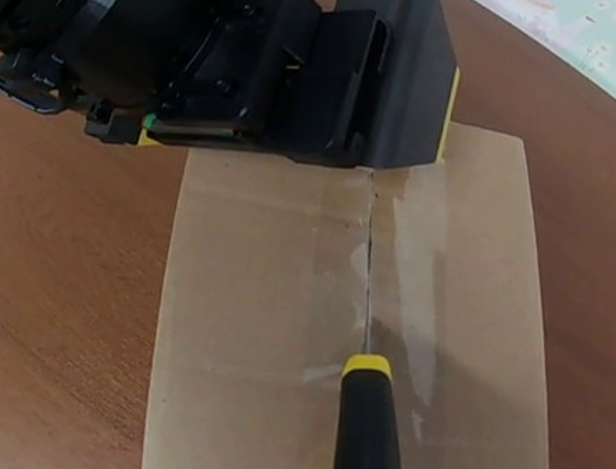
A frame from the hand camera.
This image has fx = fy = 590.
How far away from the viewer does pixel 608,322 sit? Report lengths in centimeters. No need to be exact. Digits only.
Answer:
39
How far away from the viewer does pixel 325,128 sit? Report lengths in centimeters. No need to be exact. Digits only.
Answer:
15
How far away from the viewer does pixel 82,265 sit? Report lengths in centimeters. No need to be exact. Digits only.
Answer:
34
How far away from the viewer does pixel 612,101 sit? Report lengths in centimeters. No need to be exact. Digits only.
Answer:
50
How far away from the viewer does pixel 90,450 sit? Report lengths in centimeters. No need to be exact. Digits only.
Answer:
30
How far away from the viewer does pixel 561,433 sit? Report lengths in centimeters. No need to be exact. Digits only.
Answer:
35
